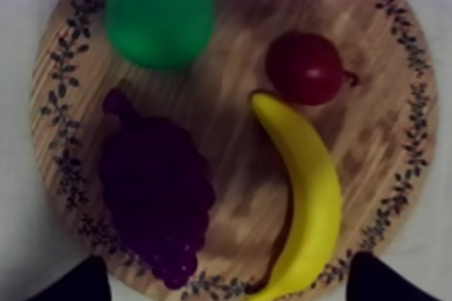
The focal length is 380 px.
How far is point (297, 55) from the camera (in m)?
0.215
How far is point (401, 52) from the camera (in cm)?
26.1
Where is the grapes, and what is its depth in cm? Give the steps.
Pixel: (154, 194)
Edges: (103, 199), (207, 175)
Size in pixels = sqrt((207 - 103)^2 + (199 - 175)^2) = 107 px
True size: about 6.2 cm
Distance = focal length * true size / size in pixels = 380 * 6.2 / 107 = 22.0 cm
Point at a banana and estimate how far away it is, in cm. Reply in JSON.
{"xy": [308, 208], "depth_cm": 24.2}
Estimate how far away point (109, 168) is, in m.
0.203
